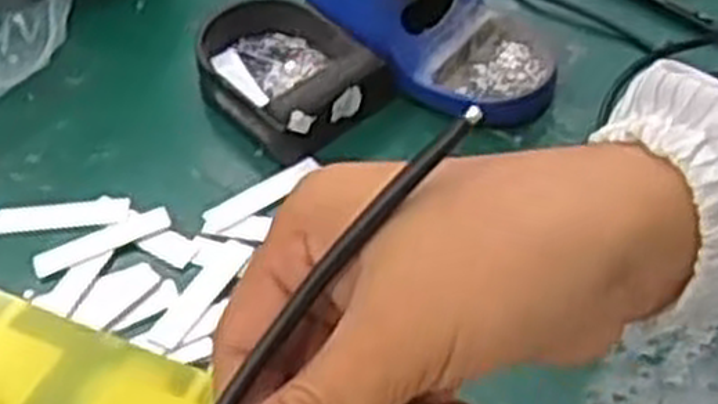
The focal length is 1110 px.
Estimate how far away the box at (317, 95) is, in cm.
62.4
